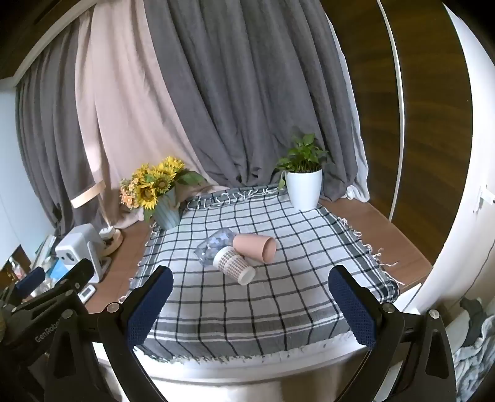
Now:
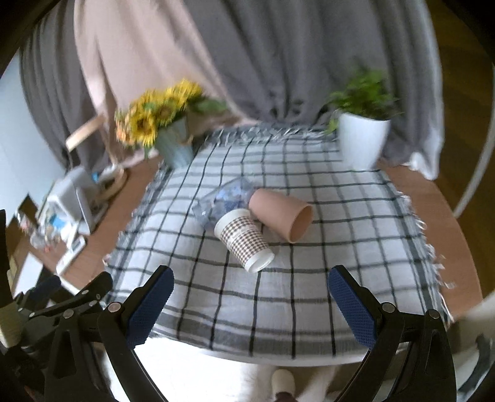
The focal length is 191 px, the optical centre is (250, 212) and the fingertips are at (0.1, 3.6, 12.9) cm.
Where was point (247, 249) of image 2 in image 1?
[238, 268]
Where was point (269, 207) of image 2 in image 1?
[246, 243]
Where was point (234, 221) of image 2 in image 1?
[226, 253]
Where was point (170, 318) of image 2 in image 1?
[190, 326]
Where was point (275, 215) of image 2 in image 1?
[251, 247]
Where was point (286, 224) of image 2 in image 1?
[259, 250]
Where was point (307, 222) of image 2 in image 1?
[273, 249]
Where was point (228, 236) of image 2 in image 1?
[224, 264]
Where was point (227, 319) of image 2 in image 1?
[233, 316]
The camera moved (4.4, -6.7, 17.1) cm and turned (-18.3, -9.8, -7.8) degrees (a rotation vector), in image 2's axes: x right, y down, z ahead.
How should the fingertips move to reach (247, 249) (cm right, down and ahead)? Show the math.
In image 1: (238, 268)
Lens distortion: small
Corrected for the turn = (238, 268) rotated by (18.3, 9.8, 7.8) degrees = (268, 206)
Disparity in y = 206 − 249 = -43 px
Pixels from centre = 206 − 212 = -6 px
Depth = (focal length × move down − pixels from centre × move ahead) / disparity = (191 × (-6.7) − (-6) × 17.1) / (-43) = (-1279.7 − (-102.6)) / (-43) = -1177.1 / (-43) = 27.4 cm
Right of the camera = (x − centre x) × depth / focal length = (247 − 250) × 27.4 / 191 = -0.4 cm
Down from the camera = (y − centre y) × depth / focal length = (249 − 212) × 27.4 / 191 = 5.3 cm
Offset = (right, down, depth) − fingertips = (-0.4, 5.3, 27.4) − (0.1, 3.6, 12.9) = (-0.5, 1.7, 14.5) cm
Between the fingers? no
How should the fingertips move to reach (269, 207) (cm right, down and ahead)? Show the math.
In image 1: (246, 243)
Lens distortion: small
Corrected for the turn = (246, 243) rotated by (18.3, 9.8, 7.8) degrees = (279, 183)
Disparity in y = 183 − 207 = -24 px
Pixels from centre = 183 − 212 = -29 px
Depth = (focal length × move down − pixels from centre × move ahead) / disparity = (191 × (-6.7) − (-29) × 17.1) / (-24) = (-1279.7 − (-495.9)) / (-24) = -783.8 / (-24) = 32.7 cm
Right of the camera = (x − centre x) × depth / focal length = (269 − 250) × 32.7 / 191 = 3.3 cm
Down from the camera = (y − centre y) × depth / focal length = (207 − 212) × 32.7 / 191 = -0.9 cm
Offset = (right, down, depth) − fingertips = (3.3, -0.9, 32.7) − (0.1, 3.6, 12.9) = (3.2, -4.5, 19.8) cm
Between the fingers? no
